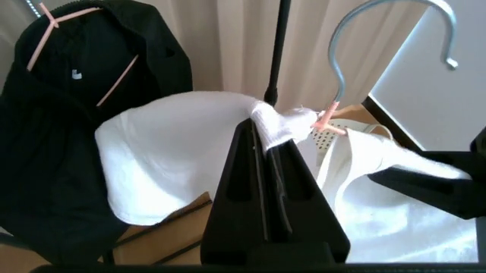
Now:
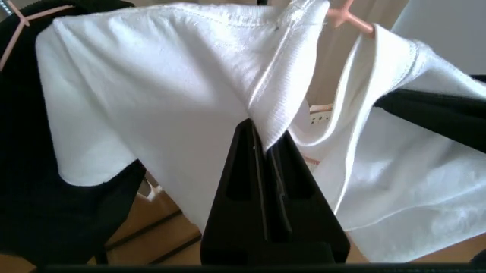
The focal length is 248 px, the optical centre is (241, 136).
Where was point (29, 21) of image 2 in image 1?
[59, 23]
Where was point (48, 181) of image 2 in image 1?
[66, 180]
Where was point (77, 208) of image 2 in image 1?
[91, 207]
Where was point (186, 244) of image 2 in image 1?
[191, 246]
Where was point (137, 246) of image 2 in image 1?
[142, 246]
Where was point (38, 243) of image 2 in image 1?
[53, 241]
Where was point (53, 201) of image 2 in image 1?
[70, 200]
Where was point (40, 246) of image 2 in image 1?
[55, 244]
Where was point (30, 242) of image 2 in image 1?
[46, 240]
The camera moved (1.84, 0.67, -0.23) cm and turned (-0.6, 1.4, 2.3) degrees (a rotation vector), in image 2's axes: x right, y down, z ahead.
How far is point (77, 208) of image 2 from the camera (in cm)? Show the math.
Match in image 1: (91, 207)
Lens distortion: small
With the camera's turn undone = (91, 207) rotated by (0.6, -1.4, -2.3) degrees = (86, 211)
Disparity in x = 86 - 77 = 9 px, too small to triangulate
Estimated depth ≈ 41.4 cm
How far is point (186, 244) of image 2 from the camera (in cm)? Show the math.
Match in image 1: (191, 246)
Lens distortion: small
With the camera's turn undone = (191, 246) rotated by (0.6, -1.4, -2.3) degrees = (189, 245)
Disparity in x = 189 - 186 = 3 px, too small to triangulate
Estimated depth ≈ 119.9 cm
